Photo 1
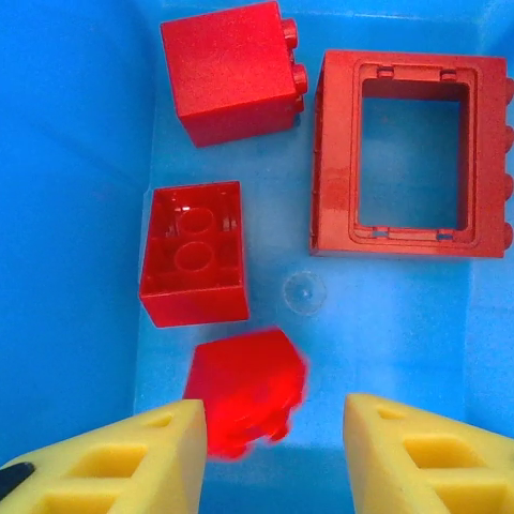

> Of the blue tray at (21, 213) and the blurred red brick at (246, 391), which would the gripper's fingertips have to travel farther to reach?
The blue tray
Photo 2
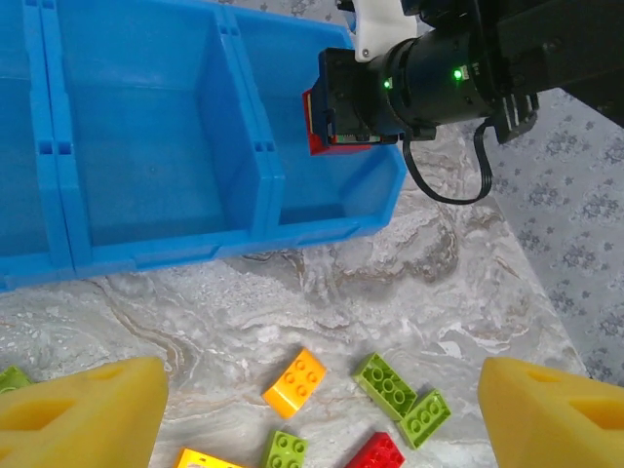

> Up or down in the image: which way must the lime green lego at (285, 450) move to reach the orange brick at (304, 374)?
Up
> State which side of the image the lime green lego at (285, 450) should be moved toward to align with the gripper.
Right
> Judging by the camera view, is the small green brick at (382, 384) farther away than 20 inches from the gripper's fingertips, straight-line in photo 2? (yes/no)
No
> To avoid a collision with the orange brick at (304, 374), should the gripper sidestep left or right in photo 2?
Right
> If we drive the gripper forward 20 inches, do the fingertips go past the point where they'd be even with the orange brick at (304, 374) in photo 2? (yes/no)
Yes
